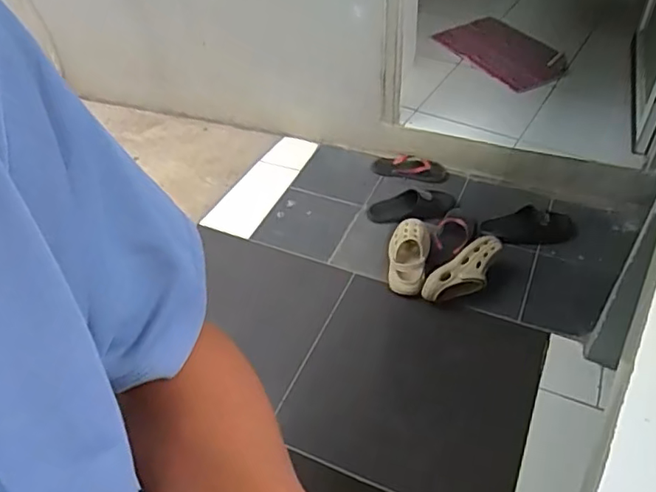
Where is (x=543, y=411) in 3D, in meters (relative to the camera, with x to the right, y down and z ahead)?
(0.557, 0.428, 1.508)

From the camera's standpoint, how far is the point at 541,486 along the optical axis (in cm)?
140.7

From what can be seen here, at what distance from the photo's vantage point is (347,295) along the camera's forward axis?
5.956 feet

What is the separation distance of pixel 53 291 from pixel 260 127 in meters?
2.23

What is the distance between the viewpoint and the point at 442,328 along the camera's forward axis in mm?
1711

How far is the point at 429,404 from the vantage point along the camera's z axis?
161.7 centimetres

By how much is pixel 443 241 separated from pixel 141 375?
5.525ft

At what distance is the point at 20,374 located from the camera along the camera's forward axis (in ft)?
0.74

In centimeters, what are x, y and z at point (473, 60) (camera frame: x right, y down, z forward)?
(64.9, -83.0, 255.8)

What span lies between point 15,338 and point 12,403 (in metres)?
0.03

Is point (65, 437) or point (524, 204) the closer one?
point (65, 437)

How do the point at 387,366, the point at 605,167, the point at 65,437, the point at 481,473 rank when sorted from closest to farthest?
the point at 65,437 → the point at 481,473 → the point at 387,366 → the point at 605,167

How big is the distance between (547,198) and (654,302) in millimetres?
1455

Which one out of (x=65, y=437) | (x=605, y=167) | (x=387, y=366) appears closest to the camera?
(x=65, y=437)

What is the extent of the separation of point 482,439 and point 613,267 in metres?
0.66

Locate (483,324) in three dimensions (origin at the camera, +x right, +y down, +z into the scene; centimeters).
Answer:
(45.7, 22.9, 170.3)

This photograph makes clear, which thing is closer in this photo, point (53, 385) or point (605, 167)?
point (53, 385)

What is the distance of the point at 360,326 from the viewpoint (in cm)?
177.0

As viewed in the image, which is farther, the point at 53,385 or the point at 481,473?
the point at 481,473

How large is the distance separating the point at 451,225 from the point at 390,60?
705 millimetres

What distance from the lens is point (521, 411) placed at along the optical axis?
5.035ft

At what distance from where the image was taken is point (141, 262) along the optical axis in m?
0.29

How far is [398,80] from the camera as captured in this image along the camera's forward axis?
2224mm
